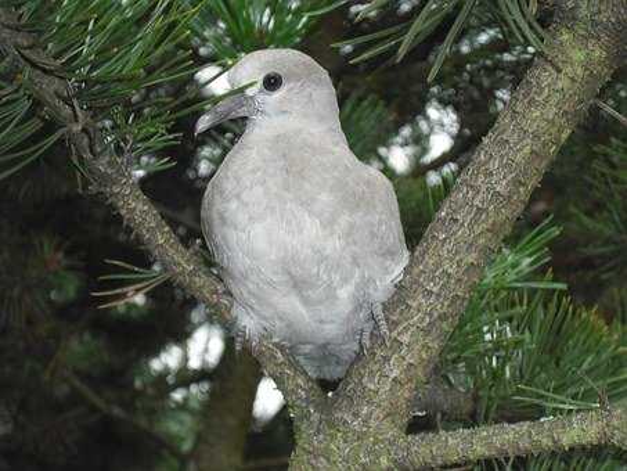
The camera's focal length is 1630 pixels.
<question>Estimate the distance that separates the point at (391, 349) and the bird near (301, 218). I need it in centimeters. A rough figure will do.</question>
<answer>About 14 cm apart.</answer>
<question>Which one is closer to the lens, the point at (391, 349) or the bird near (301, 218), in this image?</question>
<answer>the point at (391, 349)</answer>
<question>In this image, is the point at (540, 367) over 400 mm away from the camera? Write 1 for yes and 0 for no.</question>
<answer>1</answer>
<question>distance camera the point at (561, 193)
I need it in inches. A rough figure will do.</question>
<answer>It's 40 in away.</answer>
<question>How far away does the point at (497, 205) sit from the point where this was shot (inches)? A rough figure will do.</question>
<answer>Around 27 in.</answer>
